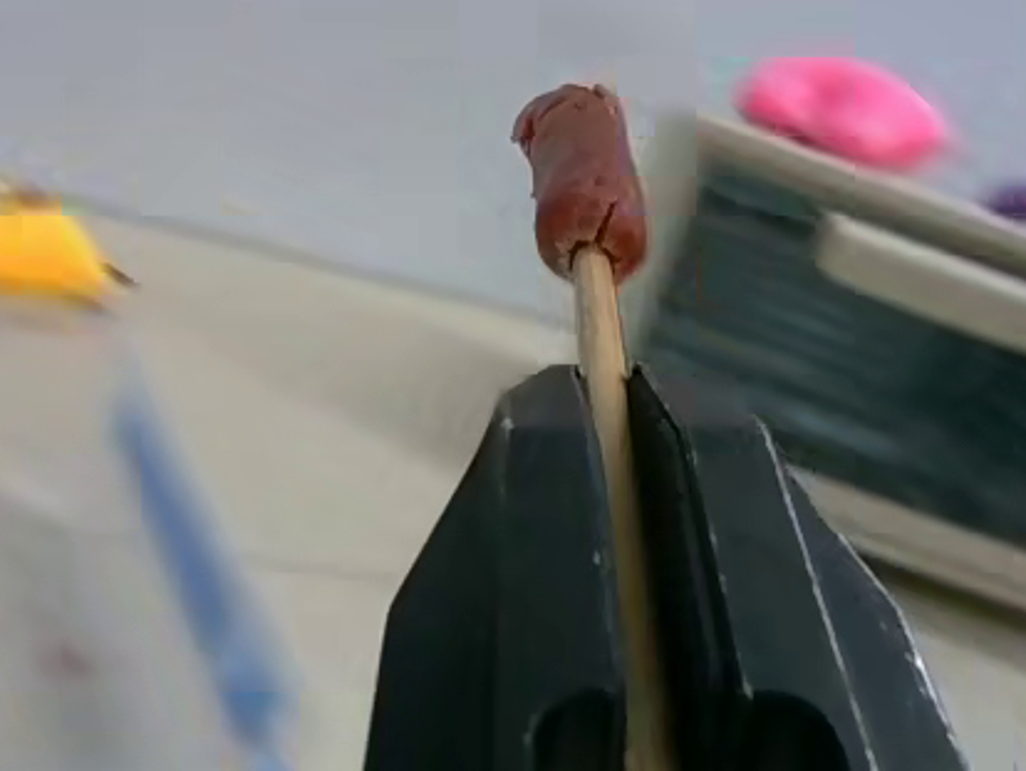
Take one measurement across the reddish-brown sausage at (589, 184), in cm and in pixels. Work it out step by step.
Real size ≈ 1.4 cm
Edges: (534, 197), (635, 175)
Size in the image = √((635 - 534)² + (197 - 175)²) = 103 px
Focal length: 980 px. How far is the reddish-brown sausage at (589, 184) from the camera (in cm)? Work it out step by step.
Depth = focal length · real size / size in the image = 980 · 1.4 / 103 = 13.3 cm
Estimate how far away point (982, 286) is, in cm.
43.1
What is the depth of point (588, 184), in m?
0.13
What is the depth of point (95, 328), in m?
0.43
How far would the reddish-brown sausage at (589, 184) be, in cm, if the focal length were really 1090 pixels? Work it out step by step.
Depth = focal length · real size / size in the image = 1090 · 1.4 / 103 = 14.8 cm
